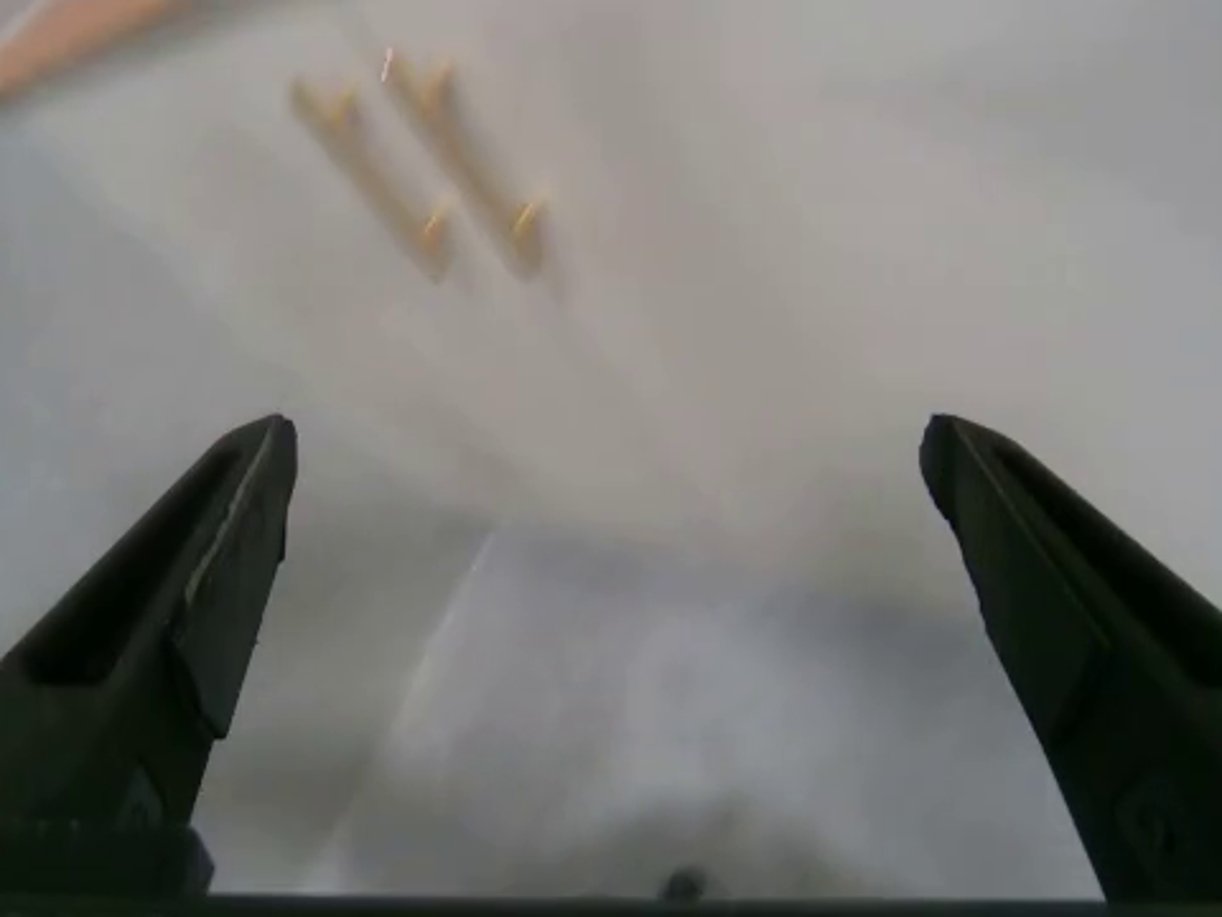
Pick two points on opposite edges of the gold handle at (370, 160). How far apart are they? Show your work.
Real size: about 12.1 cm
Endpoints: (325, 103), (449, 258)
Size in pixels = sqrt((449 - 325)^2 + (258 - 103)^2) = 198 px
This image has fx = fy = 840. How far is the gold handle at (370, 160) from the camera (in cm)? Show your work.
Depth = focal length * real size / size in pixels = 840 * 12.1 / 198 = 51.3 cm
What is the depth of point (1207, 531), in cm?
45.7
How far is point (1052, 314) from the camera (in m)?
0.383
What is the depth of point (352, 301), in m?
0.716
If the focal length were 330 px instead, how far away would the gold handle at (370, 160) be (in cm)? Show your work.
Depth = focal length * real size / size in pixels = 330 * 12.1 / 198 = 20.2 cm
